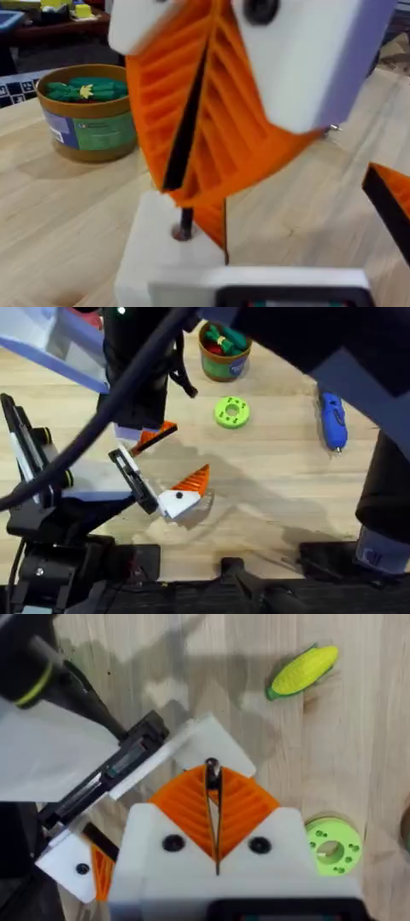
[request] How far away from the viewer does the white holder at (152, 255) sit? Tell me briefly.
[reply] I'd say 101 mm.
[request] Which is nearer in depth, the point at (366, 126) or the point at (49, 140)? Tell me briefly.
[reply] The point at (49, 140) is nearer the lens.
[request] Seen from the camera, which is farther off, the point at (15, 270) or the point at (261, 280)? Tell me briefly.
[reply] The point at (15, 270) is farther.
